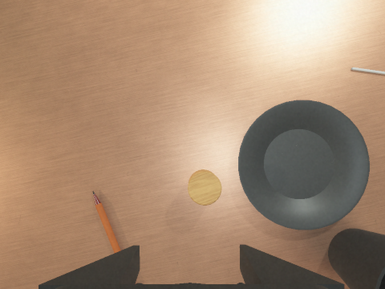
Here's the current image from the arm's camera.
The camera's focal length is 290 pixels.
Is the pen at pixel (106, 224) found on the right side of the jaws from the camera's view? no
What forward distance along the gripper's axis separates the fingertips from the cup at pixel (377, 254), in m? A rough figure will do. 0.11 m more.
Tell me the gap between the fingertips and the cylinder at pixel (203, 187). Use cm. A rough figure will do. That's about 17 cm.
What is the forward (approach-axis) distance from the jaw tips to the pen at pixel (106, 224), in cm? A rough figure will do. Around 20 cm forward.
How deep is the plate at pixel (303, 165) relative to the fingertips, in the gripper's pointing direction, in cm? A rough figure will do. I'd say 21 cm.
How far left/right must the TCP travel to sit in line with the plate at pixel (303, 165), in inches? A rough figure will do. 5 in right or so.
